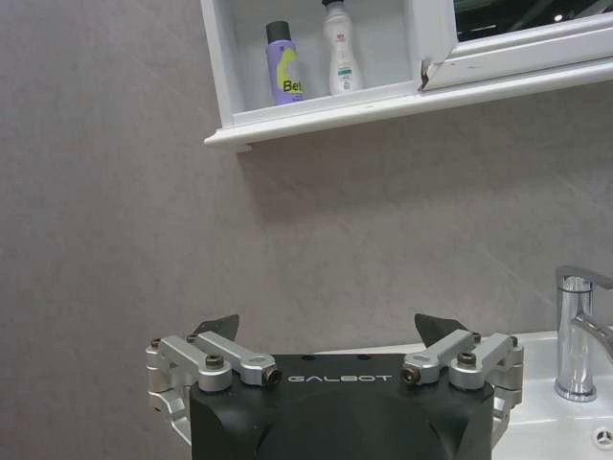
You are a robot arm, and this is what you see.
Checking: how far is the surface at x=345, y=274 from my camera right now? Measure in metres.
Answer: 0.638 m.
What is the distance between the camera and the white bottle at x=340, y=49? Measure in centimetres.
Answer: 53.7 cm.
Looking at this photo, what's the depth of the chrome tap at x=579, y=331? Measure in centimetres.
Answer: 51.2 cm.
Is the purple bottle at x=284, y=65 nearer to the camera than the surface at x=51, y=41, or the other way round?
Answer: The purple bottle at x=284, y=65.
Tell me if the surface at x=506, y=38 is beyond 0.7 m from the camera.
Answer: No.
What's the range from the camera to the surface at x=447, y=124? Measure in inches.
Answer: 22.9 in.
